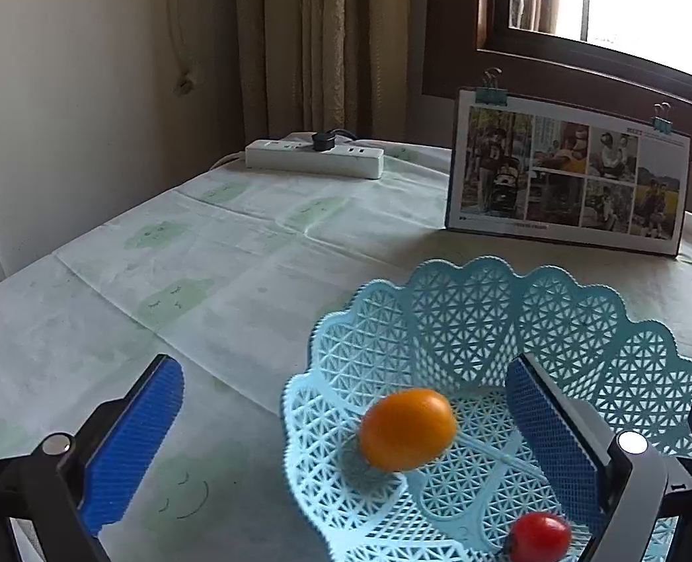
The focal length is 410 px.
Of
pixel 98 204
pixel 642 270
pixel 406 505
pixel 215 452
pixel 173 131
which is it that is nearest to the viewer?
pixel 406 505

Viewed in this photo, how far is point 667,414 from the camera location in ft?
0.54

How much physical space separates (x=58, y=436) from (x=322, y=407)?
0.415 feet

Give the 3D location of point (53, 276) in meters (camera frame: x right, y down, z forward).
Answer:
(-0.275, 0.001, 0.311)

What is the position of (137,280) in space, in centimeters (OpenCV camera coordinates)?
(-17.8, 0.2, 31.6)

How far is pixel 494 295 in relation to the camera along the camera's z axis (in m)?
0.25

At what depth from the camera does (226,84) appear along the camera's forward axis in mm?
809

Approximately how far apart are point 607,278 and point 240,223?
1.216ft

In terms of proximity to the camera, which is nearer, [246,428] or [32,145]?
[246,428]

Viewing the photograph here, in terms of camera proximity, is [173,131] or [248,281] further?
[173,131]

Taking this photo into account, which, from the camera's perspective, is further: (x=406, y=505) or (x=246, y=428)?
(x=246, y=428)

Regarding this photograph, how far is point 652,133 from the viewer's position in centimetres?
33.2

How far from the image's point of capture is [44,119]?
0.50 meters

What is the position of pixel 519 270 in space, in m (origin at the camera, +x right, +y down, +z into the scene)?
(0.157, -0.008, 0.346)

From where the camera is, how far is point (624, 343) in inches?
8.05

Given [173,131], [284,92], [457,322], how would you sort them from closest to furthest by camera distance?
[457,322] < [173,131] < [284,92]

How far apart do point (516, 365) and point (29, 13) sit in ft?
2.49

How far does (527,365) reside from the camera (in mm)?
103

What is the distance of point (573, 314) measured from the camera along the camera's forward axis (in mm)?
230

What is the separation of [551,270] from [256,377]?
0.643 ft

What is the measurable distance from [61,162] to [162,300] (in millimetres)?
488

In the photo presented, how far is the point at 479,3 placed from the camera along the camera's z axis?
0.66m

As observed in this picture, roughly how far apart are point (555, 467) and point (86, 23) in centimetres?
80.1
